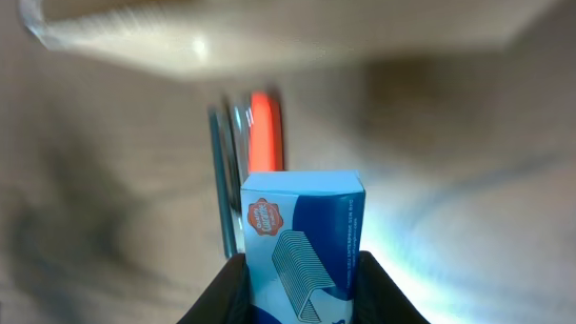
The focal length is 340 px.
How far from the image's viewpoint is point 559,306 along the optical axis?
0.552 feet

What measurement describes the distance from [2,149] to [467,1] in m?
0.345

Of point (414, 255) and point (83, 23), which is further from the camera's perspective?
point (83, 23)

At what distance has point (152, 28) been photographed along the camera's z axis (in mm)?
227

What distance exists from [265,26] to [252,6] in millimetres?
15

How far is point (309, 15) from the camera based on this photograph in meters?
0.193

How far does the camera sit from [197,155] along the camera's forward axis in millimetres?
224

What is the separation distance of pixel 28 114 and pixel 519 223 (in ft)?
1.114

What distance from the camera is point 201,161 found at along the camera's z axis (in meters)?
0.223

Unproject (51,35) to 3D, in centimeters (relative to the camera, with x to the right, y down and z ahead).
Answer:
(-17.2, -9.2, 24.9)

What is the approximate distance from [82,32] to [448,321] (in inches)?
11.88

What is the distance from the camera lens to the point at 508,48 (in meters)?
0.167

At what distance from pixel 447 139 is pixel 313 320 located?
137 millimetres

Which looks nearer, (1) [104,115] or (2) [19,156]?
(1) [104,115]

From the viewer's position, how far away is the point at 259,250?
79 millimetres

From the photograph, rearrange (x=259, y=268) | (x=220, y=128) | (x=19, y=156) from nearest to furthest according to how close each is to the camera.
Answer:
(x=259, y=268) < (x=220, y=128) < (x=19, y=156)

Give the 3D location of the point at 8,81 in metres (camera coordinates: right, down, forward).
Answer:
(-0.219, -0.063, 0.270)

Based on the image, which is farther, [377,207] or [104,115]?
[104,115]

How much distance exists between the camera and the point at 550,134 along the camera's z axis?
6.46 inches

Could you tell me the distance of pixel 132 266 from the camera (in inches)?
9.71

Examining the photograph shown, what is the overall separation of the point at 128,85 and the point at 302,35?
0.416ft

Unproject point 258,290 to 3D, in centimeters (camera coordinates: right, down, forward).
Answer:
(-0.7, 3.0, 8.1)

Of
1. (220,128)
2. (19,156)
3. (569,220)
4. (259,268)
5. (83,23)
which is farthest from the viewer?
(19,156)
